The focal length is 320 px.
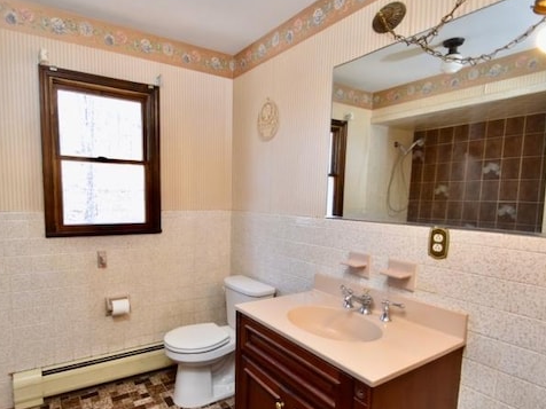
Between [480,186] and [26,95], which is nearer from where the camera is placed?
[480,186]

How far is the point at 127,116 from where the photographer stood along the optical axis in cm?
219

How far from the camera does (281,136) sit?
7.12 ft

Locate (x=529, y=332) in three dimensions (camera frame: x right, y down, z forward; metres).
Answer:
(0.86, 0.44, 1.15)

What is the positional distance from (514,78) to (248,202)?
5.51 ft

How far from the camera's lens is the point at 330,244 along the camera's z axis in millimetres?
1824

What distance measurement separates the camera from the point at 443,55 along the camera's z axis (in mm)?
1449

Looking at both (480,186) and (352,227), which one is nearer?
(480,186)

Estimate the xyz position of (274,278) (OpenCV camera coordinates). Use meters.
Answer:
(0.00, 0.52, 2.21)

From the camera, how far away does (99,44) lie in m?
2.03

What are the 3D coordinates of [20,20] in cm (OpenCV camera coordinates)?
(-150, -109, 177)

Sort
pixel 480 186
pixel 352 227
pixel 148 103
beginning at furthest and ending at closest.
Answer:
pixel 148 103
pixel 352 227
pixel 480 186

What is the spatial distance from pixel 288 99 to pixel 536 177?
4.47 feet

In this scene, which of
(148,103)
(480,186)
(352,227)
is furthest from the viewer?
(148,103)

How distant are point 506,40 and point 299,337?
1341mm

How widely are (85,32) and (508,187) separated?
8.01 feet

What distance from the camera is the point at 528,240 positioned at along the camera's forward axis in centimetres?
117

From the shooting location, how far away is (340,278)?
1773mm

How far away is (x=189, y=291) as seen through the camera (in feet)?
8.16

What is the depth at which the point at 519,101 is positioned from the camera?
1.26m

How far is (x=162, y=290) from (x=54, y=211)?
0.94 metres

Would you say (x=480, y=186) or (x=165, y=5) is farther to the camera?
(x=165, y=5)

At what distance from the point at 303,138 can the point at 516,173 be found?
1074 mm
